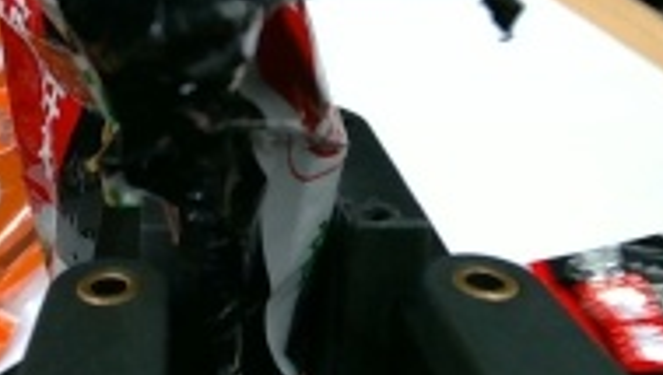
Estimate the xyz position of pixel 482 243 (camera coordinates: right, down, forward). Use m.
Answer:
(0.068, 0.025, 0.379)

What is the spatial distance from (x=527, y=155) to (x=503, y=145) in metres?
0.013

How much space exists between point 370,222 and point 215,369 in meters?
0.021

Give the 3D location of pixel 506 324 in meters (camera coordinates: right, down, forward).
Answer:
(0.014, 0.011, 0.069)

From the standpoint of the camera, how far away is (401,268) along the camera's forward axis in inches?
3.13

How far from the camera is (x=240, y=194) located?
7.0 centimetres

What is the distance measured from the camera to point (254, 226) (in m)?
0.073

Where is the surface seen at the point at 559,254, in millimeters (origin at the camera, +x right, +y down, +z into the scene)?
(102, 29, 381)

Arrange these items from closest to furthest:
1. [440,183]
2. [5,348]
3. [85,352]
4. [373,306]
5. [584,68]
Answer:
[85,352] → [373,306] → [5,348] → [440,183] → [584,68]

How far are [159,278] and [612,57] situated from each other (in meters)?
0.463

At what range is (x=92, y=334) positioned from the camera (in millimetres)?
62

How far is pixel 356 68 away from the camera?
1.486 feet

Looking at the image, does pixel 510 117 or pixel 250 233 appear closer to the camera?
pixel 250 233

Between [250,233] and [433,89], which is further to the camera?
[433,89]

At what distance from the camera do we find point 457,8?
1.652 ft

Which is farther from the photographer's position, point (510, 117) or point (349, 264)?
point (510, 117)

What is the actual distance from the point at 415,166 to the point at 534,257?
71 mm

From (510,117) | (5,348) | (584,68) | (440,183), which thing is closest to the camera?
(5,348)

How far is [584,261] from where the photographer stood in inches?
14.24

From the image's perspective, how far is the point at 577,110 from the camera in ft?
1.477

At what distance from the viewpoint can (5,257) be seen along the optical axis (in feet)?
1.035

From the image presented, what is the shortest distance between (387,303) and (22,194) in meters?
0.293

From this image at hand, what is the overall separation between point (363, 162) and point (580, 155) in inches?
14.10
